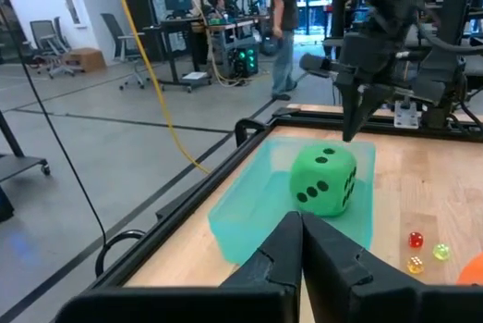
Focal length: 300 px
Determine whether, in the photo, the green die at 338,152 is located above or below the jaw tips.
above

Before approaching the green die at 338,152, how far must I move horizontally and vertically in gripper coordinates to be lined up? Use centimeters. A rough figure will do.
8 cm right, then 6 cm down

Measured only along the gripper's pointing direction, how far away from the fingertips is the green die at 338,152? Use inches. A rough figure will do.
roughly 12 in

